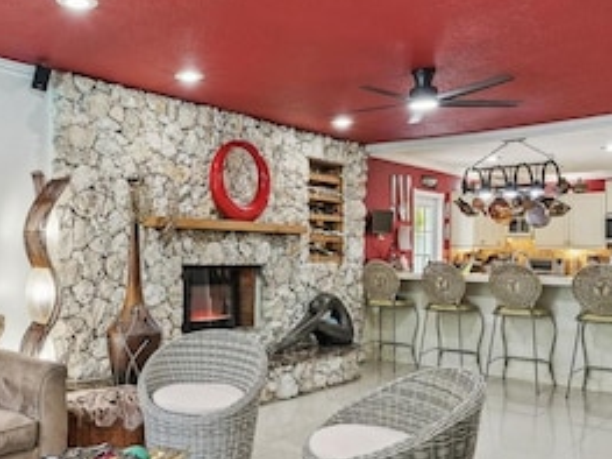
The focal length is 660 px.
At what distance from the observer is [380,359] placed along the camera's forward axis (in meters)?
7.90

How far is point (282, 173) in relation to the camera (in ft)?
21.2

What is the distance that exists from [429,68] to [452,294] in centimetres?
294

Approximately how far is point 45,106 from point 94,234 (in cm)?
94

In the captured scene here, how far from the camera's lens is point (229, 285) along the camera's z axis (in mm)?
5963

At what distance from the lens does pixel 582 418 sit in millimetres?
5514

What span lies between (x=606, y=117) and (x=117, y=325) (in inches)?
181

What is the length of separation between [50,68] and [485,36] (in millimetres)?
2667

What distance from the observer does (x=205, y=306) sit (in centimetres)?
569

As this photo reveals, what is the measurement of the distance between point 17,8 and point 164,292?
2.50 meters

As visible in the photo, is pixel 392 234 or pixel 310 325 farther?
pixel 392 234

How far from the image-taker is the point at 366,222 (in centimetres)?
793

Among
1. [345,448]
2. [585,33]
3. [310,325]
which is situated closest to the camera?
[345,448]

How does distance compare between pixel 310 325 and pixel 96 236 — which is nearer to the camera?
pixel 96 236

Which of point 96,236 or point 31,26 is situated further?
point 96,236

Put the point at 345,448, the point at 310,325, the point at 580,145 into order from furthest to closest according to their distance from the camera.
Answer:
the point at 580,145 → the point at 310,325 → the point at 345,448

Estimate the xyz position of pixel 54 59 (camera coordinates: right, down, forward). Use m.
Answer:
(-1.63, -1.09, 4.05)

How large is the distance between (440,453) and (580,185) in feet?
29.6

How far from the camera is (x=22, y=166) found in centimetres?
410

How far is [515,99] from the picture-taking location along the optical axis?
5645 millimetres

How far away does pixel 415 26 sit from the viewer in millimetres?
3825

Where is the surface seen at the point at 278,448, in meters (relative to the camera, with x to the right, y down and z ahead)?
(-0.21, 1.41, 4.23)

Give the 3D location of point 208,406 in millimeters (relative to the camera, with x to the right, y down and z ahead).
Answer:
(-521, 917, 3335)
